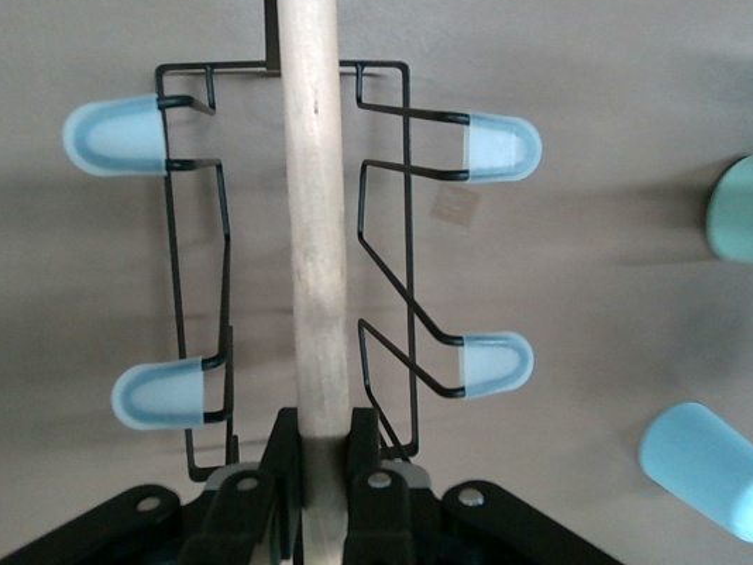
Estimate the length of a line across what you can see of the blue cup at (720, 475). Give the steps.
True span ≈ 6.2 cm
Edges: (696, 508), (746, 440)
Apparent span = √((746 − 696)² + (508 − 440)²) = 84 px
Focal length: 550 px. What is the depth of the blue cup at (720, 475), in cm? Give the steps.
Distance from the camera = focal length × true span / apparent span = 550 × 6.2 / 84 = 40.6 cm
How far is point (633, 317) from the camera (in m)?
0.415
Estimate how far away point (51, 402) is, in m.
0.318
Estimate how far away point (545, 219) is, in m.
0.376
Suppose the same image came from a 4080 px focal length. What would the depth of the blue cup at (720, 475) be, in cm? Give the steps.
Distance from the camera = focal length × true span / apparent span = 4080 × 6.2 / 84 = 301.1 cm
